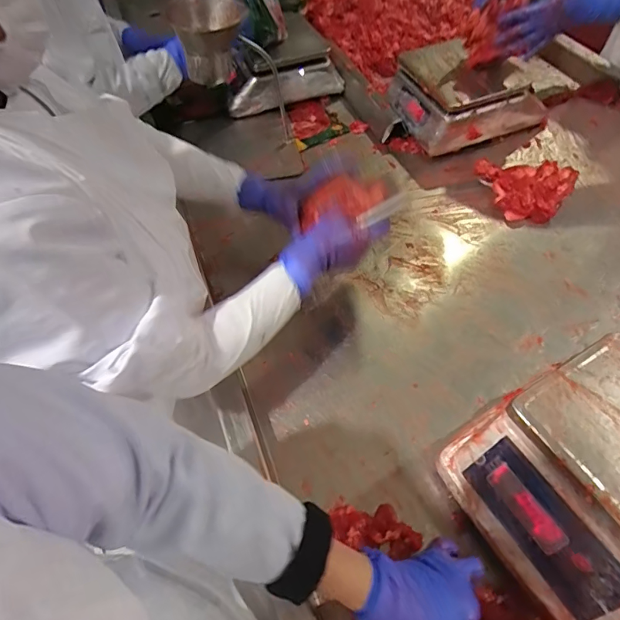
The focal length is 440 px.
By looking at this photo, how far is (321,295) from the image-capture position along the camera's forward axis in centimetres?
72.2

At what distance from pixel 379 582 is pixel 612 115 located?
101.0 cm

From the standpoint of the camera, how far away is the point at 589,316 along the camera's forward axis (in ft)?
2.222

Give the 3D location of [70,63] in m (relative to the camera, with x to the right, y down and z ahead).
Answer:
(-0.368, -0.379, 0.673)

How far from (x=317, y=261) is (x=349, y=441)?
23.6 cm

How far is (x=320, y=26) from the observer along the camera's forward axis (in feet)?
3.657

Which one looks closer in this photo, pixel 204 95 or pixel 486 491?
pixel 486 491

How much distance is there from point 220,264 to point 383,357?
34.2 cm

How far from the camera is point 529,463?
1.444ft

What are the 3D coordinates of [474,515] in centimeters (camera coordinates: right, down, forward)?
(18.1, 22.6, 48.3)

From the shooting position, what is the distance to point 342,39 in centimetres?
111.3

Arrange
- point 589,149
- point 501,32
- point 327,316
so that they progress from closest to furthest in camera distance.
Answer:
1. point 327,316
2. point 501,32
3. point 589,149

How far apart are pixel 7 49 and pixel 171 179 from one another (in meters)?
0.221

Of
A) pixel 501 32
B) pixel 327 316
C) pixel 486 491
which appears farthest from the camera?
pixel 501 32

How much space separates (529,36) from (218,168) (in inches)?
23.70

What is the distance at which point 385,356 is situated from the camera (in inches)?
25.56

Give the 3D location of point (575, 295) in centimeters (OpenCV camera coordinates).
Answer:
(42.5, -2.3, 70.4)

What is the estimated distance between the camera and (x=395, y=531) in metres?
0.502

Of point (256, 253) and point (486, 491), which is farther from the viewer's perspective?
point (256, 253)

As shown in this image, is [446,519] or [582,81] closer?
[446,519]

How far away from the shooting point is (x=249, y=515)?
1.140ft

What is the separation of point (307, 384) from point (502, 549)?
0.299 m

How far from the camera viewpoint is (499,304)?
27.86 inches
